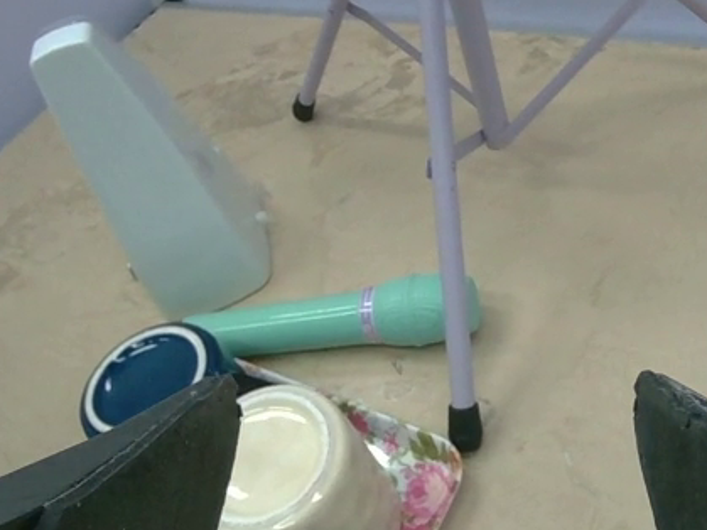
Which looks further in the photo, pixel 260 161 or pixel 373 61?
pixel 373 61

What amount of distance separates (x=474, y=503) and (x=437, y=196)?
165mm

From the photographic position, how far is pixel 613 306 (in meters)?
0.437

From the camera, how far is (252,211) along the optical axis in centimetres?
56.5

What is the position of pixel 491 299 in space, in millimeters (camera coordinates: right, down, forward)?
(91, 23, 473)

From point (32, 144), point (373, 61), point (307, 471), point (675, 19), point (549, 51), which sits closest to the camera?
point (307, 471)

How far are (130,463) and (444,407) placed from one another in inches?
13.55

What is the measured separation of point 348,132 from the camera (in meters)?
0.643

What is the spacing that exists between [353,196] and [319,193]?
0.031 m

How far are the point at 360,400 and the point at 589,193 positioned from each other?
21.7cm

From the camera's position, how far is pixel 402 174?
0.583 meters

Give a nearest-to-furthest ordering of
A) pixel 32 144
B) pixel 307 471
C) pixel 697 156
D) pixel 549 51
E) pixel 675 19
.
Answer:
pixel 307 471, pixel 697 156, pixel 675 19, pixel 549 51, pixel 32 144

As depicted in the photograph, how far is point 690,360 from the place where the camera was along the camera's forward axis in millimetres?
396

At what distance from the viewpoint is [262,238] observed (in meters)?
0.561

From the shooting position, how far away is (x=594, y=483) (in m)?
0.369

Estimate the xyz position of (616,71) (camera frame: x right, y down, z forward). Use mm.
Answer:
(216, -158, 585)

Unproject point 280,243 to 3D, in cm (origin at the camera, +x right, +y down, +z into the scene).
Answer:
(-5.4, -1.6, 57.6)

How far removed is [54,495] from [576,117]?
53.8 cm

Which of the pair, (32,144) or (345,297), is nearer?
(345,297)

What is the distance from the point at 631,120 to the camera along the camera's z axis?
0.541 metres

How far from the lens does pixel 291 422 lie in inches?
13.85

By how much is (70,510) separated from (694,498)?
0.088m

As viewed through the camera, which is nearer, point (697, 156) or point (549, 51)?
point (697, 156)
